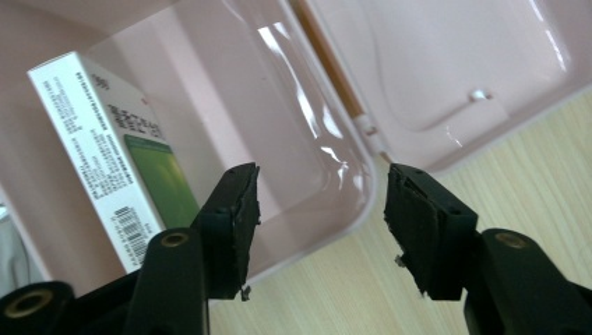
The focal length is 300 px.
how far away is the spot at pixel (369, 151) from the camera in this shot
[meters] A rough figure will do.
0.14

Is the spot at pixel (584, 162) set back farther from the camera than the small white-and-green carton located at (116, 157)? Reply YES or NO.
YES

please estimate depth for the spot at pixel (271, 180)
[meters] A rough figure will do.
0.26

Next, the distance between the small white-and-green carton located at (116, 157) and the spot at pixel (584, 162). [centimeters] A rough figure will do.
38

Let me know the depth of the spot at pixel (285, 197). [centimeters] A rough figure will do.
26

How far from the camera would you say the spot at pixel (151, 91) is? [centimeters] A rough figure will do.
26

